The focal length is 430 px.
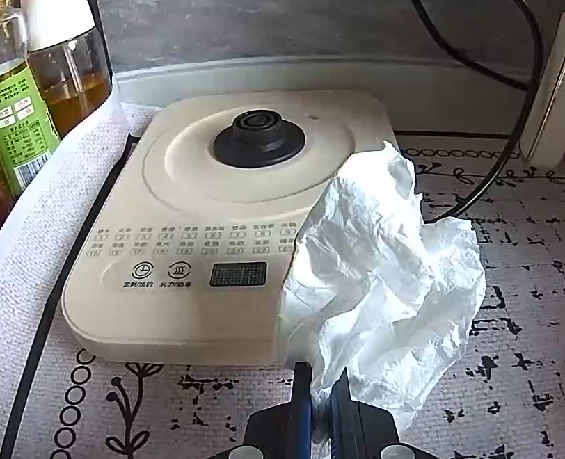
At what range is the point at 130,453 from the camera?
0.15 meters

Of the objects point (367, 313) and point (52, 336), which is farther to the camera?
point (52, 336)

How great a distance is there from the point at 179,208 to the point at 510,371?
7.07 inches

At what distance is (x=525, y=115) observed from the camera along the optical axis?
0.738ft

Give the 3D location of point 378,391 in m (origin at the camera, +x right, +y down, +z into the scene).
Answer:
(0.028, 0.047, 0.116)

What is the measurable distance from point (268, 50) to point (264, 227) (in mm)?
179

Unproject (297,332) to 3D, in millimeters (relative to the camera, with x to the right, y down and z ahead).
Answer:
(4, 30, 122)

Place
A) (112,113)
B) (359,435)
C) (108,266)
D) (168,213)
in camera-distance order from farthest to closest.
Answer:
(112,113) > (168,213) > (108,266) > (359,435)

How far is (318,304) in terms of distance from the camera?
0.12 meters

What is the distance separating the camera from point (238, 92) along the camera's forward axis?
1.065ft

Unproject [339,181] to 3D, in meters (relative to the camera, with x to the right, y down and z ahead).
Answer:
(0.016, -0.014, 0.122)

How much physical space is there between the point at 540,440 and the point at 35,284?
0.26 metres

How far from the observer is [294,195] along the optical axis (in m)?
0.22

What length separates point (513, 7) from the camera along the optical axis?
0.27 m

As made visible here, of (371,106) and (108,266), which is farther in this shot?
(371,106)

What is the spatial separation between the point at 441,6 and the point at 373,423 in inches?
11.92

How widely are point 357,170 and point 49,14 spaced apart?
0.778 feet

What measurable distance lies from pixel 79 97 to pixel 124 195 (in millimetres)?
96

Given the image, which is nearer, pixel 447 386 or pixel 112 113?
pixel 447 386

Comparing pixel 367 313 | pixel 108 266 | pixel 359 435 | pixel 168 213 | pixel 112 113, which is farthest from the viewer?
pixel 112 113

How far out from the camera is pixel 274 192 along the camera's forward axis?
22.3 cm

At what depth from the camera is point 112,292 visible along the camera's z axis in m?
0.18

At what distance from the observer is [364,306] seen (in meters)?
0.12
